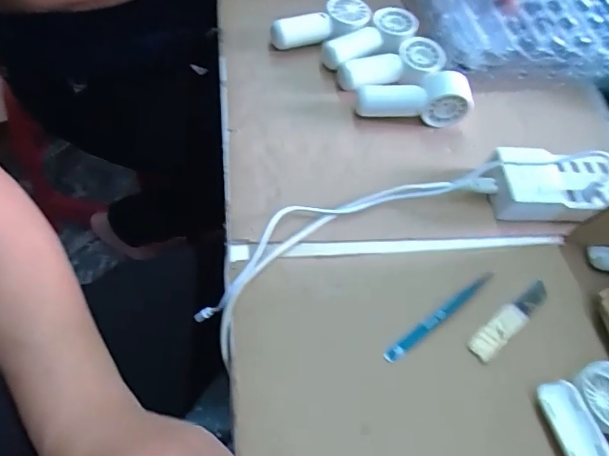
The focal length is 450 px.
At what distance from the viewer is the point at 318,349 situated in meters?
0.364

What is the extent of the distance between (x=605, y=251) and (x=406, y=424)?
23.4 cm

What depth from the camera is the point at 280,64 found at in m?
0.488

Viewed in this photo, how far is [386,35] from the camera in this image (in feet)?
1.604

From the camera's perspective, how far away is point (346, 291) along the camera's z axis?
1.194ft

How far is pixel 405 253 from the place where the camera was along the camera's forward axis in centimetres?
38.9

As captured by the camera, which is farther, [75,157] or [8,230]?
[75,157]

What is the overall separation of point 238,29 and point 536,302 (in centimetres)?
41.0

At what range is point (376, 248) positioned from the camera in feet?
1.272

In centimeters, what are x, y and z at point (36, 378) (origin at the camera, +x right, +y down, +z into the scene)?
(-16.0, 9.0, 27.1)

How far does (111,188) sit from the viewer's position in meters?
1.130

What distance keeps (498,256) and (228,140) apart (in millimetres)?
267

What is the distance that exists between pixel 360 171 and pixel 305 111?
3.30 inches

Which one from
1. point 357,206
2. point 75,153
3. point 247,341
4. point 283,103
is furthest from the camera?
point 75,153

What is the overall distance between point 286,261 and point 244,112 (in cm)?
17.2

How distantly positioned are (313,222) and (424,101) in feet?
0.570

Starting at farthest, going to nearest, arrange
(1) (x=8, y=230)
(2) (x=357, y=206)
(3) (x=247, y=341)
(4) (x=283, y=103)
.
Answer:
(4) (x=283, y=103) → (2) (x=357, y=206) → (3) (x=247, y=341) → (1) (x=8, y=230)

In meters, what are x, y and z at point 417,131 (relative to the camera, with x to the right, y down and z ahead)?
(0.114, -0.098, 0.461)

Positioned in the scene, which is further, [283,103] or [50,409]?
[283,103]

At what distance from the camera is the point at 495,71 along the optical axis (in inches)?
19.29

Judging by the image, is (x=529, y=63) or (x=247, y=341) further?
(x=529, y=63)

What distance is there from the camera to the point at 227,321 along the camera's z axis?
0.345 meters

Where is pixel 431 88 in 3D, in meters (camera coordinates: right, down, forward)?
(0.124, -0.136, 0.443)
